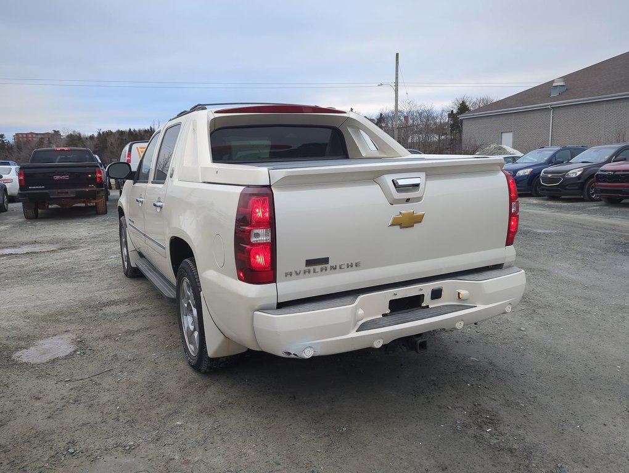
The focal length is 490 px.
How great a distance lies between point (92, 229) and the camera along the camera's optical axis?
11586 millimetres

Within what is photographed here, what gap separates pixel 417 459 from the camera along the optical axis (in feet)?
8.66

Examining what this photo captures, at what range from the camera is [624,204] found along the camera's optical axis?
44.6 ft

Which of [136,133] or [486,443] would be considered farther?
[136,133]

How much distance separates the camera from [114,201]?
19234mm

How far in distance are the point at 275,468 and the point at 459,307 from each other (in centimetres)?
149

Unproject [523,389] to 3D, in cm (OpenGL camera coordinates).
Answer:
(143, -105, -339)

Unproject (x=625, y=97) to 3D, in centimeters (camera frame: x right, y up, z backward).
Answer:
(1726, 775, -2741)

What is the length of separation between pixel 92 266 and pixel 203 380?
183 inches

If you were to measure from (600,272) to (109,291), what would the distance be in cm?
619

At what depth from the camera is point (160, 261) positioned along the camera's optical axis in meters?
4.52

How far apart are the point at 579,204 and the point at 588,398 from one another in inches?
486

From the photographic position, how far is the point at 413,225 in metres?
3.03

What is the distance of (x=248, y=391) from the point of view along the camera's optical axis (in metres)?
3.42

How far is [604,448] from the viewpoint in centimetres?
271

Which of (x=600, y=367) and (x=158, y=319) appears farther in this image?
(x=158, y=319)

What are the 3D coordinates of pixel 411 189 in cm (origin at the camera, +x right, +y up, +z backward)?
(58, 28, -298)

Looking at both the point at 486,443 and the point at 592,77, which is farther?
the point at 592,77

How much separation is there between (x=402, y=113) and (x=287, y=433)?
50.6 meters

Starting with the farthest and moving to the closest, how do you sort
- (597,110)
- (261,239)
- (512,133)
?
(512,133) → (597,110) → (261,239)

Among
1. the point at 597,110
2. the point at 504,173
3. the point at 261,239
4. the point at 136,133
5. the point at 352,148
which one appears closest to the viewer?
the point at 261,239

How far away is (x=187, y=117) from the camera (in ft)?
13.6

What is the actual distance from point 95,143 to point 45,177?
2047 inches
